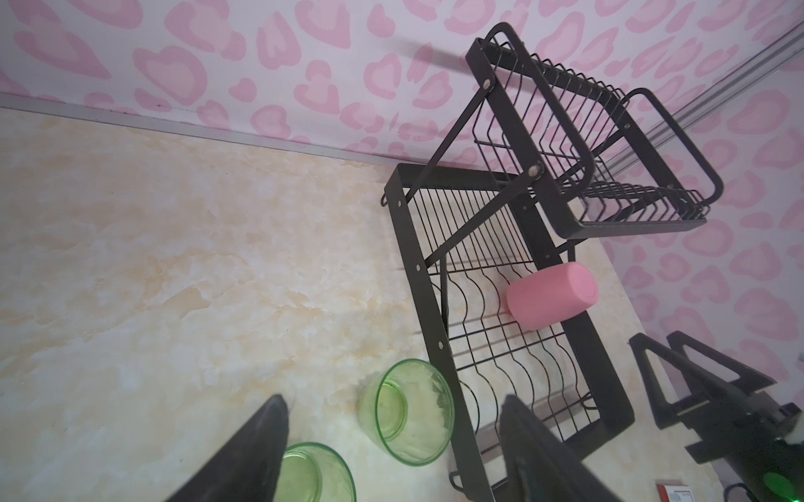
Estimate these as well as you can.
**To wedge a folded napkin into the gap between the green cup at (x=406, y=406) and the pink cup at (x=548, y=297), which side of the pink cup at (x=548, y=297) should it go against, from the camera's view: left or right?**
left

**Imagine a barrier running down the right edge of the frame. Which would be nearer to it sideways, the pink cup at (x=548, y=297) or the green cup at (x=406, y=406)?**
the pink cup

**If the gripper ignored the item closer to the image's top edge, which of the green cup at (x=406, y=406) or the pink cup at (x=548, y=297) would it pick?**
the green cup

